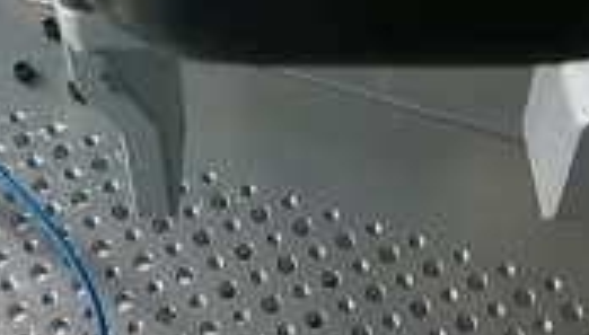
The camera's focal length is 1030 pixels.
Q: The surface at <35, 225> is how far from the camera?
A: 0.461 m
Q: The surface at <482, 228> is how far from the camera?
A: 0.460 m
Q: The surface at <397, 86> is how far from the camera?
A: 0.503 m
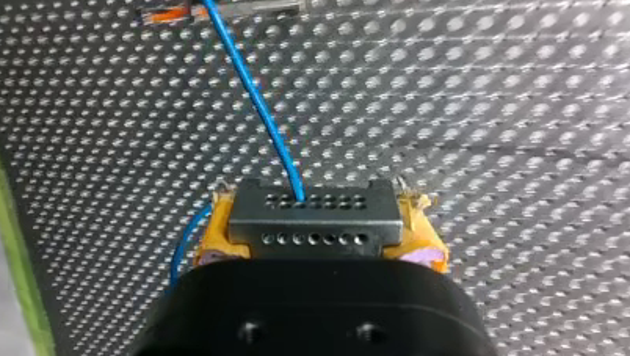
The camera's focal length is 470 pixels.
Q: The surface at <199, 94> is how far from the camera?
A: 0.418 m
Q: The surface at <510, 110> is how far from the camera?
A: 0.342 m
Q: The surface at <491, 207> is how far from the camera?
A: 0.374 m
